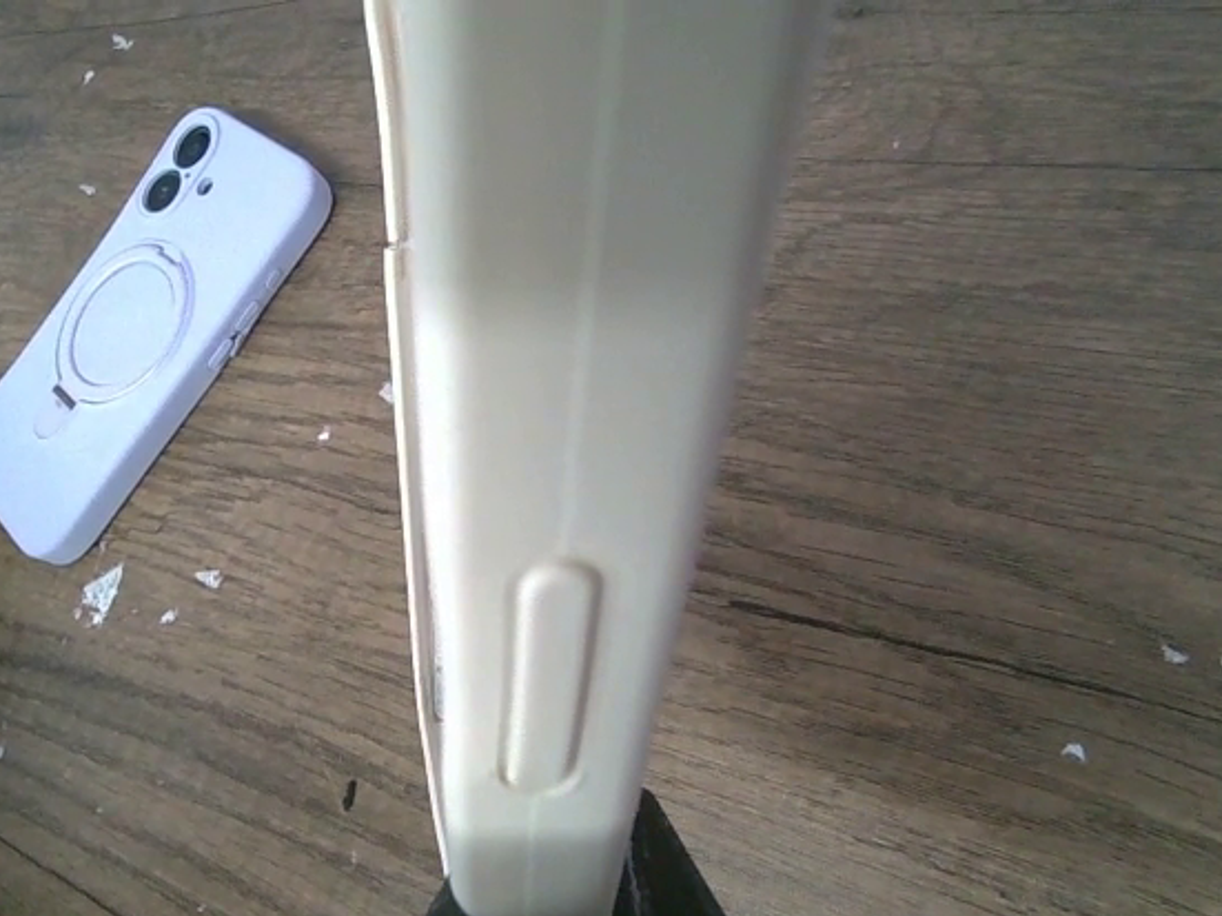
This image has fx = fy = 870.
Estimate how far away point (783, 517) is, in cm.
19.1
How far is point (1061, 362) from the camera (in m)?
0.177
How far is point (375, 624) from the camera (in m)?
0.224
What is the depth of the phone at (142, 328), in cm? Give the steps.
True size ≈ 15.0 cm
Edges: (3, 526), (274, 142)
Size in the image = √((274 − 3)² + (526 − 142)²) = 470 px
Depth = focal length × true size / size in the image = 870 × 15.0 / 470 = 27.8 cm
